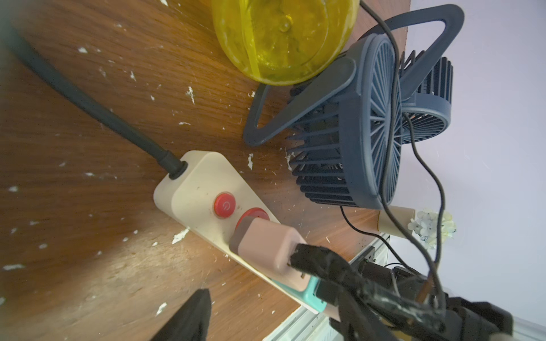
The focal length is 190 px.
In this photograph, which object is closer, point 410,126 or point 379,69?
point 379,69

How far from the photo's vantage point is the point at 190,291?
15.7 cm

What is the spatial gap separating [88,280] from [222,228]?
7.8 cm

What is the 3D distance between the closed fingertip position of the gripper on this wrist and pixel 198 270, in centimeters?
9.3

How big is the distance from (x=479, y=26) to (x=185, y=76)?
0.74 metres

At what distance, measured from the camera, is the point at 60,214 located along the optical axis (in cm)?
9.8

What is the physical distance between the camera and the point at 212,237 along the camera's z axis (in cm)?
12.8

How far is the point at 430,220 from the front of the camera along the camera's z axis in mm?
440

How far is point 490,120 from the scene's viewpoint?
47.7cm

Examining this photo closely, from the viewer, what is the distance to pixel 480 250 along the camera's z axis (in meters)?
0.49

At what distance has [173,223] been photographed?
0.14 metres

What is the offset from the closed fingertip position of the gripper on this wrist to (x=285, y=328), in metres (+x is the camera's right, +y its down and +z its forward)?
(0.017, 0.138, 0.171)

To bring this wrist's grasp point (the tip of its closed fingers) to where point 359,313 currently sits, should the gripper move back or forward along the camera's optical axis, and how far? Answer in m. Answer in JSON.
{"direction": "back", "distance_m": 0.022}

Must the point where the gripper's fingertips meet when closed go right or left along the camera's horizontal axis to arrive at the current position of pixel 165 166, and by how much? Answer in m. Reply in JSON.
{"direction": "left", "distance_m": 0.065}

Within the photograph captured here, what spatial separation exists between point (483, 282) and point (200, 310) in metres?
0.73

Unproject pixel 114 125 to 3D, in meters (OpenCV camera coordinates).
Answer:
(-0.085, -0.030, 0.103)

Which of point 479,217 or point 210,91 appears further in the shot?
point 479,217

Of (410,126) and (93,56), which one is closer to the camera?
(93,56)

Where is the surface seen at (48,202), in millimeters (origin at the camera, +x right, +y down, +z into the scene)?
(-112, 9, 95)

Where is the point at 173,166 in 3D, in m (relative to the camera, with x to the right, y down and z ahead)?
(-0.060, -0.010, 0.116)

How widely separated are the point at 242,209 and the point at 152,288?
0.08 metres

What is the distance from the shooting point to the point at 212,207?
12.6cm

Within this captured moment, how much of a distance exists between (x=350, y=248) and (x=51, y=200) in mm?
441

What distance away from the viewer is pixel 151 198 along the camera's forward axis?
130mm

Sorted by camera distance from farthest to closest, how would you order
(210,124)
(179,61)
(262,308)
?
(262,308)
(210,124)
(179,61)

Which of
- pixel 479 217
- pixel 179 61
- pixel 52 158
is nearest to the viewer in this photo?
pixel 52 158

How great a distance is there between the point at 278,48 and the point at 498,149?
65.3 centimetres
